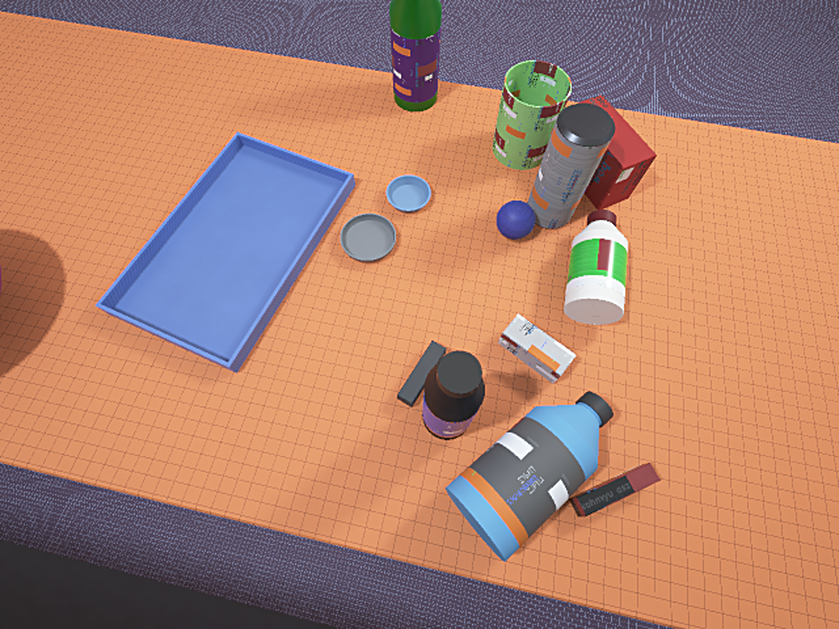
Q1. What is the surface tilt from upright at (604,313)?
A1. around 0°

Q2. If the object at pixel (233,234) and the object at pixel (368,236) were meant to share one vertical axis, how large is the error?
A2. around 14.5 cm

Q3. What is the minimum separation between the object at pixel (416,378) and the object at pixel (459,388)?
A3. around 0.9 cm

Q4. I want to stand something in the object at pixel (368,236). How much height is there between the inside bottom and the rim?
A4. around 0.9 cm

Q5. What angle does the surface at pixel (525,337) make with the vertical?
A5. around 89°

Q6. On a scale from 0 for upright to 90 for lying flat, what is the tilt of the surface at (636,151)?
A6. around 90°

